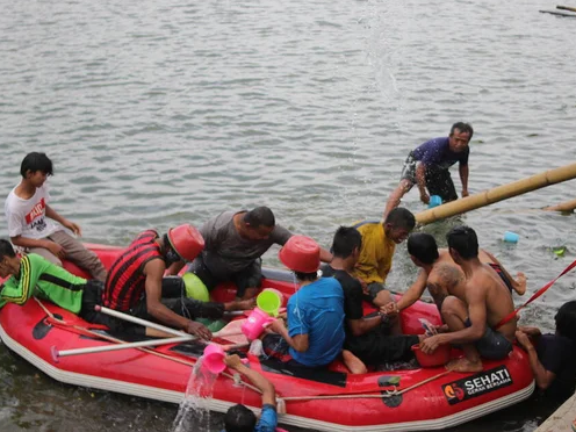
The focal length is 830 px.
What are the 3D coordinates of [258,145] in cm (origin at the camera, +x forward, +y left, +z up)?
(1376, 49, 117)

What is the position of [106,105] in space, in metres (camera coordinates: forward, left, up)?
(15.24, 3.34, 2.04)

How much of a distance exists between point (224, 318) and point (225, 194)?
4.22 metres

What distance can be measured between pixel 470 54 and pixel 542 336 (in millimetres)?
12802

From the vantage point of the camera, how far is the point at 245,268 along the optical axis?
27.0ft

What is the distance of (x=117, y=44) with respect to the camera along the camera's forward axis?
1900cm

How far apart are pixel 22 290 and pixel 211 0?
17326mm

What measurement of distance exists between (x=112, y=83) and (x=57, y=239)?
330 inches

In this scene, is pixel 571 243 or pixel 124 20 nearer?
pixel 571 243

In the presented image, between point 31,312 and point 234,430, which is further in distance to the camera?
point 31,312

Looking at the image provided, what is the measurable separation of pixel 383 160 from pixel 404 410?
6912 mm

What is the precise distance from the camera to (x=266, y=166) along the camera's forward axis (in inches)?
509

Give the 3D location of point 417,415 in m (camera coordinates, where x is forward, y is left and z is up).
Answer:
(6.68, -1.05, -1.61)

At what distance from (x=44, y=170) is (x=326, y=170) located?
18.4ft

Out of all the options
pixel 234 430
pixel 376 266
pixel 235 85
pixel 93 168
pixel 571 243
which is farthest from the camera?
pixel 235 85

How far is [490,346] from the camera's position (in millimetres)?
6803

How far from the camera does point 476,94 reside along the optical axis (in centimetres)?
1616

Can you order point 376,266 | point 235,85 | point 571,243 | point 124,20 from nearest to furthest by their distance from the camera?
point 376,266 → point 571,243 → point 235,85 → point 124,20

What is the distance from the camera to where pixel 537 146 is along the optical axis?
44.9 feet

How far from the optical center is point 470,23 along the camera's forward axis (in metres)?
21.6

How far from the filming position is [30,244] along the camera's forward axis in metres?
8.32

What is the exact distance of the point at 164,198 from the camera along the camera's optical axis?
11.8 metres

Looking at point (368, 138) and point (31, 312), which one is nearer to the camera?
point (31, 312)
